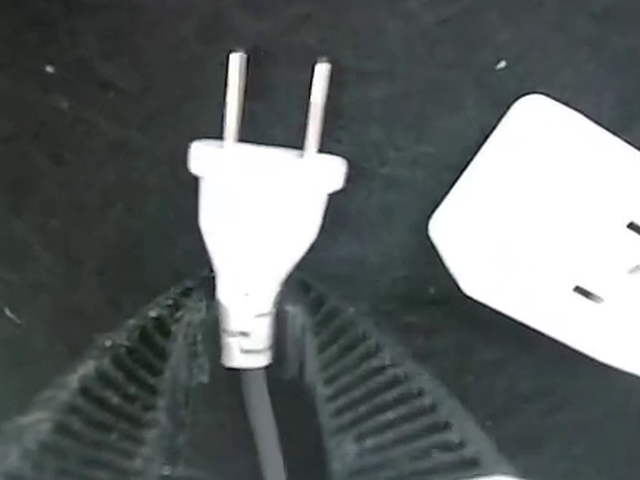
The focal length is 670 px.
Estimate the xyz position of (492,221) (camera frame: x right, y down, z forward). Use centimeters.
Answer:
(2.5, -0.3, 10.1)

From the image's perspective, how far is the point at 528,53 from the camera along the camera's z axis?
0.107 meters

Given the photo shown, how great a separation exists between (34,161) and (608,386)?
11.6cm

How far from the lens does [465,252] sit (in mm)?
104

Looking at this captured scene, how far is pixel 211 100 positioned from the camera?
4.21 inches

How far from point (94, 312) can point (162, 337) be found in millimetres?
24

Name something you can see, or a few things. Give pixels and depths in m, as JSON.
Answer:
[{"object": "white two-prong plug", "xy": [264, 211], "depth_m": 0.104}]

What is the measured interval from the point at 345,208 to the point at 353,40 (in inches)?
1.13

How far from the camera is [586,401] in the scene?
13.8cm

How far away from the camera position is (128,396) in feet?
0.312

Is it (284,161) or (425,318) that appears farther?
(425,318)

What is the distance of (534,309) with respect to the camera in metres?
0.108

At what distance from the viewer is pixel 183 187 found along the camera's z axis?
0.113m

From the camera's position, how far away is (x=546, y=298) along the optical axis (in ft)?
0.347

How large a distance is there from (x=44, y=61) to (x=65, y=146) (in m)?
0.014

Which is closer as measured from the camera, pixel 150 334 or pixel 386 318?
pixel 150 334

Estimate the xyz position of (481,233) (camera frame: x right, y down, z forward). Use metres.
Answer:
(0.024, -0.001, 0.102)
